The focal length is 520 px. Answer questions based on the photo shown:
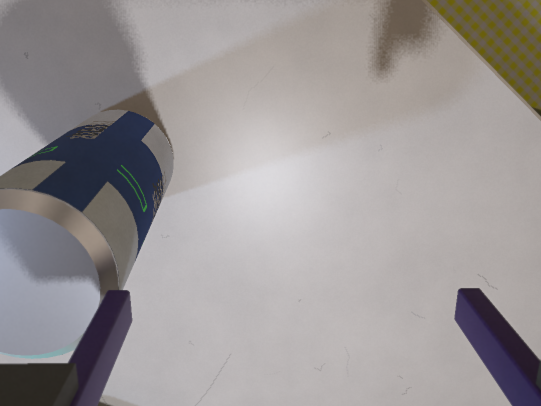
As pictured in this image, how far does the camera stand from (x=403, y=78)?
0.261m

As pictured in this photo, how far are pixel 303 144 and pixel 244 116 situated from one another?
34 mm

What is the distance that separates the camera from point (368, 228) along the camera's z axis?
0.288 meters

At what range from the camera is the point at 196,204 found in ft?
0.912

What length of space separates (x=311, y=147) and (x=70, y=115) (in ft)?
0.405

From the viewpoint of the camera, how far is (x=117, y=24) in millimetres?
245

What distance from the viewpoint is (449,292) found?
0.998ft

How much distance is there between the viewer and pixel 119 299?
0.135 metres

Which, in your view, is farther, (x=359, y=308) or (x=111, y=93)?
(x=359, y=308)

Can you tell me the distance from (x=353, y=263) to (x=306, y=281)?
2.8 cm

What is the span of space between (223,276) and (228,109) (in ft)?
0.310

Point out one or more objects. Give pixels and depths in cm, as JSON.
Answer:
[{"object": "can", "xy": [54, 236], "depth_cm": 13.7}]

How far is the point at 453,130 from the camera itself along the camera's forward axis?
27.2cm

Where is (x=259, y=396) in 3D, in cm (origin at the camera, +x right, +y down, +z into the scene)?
(-0.7, 11.9, 32.2)

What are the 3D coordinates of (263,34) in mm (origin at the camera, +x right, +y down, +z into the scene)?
(-3, -82, 250)

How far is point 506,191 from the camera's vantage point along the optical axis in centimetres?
28.5
